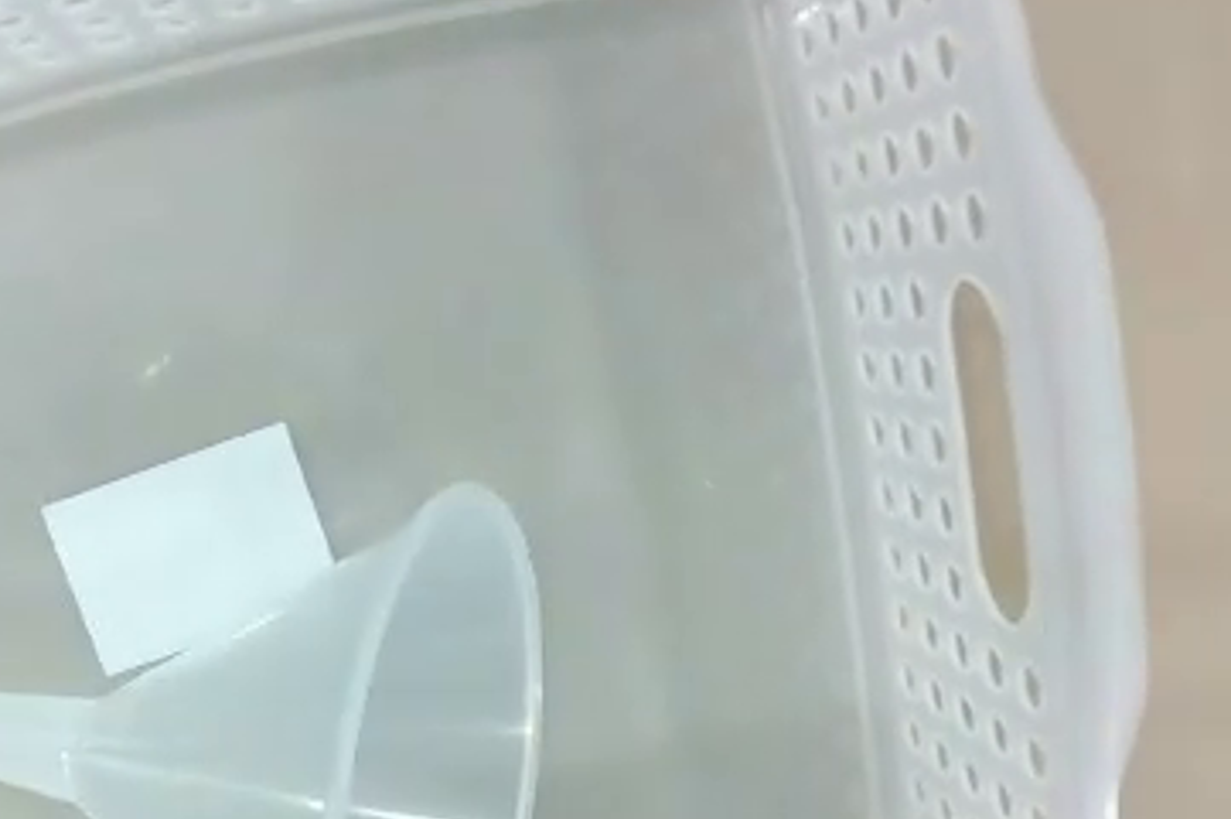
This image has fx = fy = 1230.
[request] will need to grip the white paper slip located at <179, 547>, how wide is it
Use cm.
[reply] 3.5
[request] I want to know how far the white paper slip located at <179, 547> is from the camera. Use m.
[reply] 0.236
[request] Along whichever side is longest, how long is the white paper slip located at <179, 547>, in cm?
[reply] 5.1
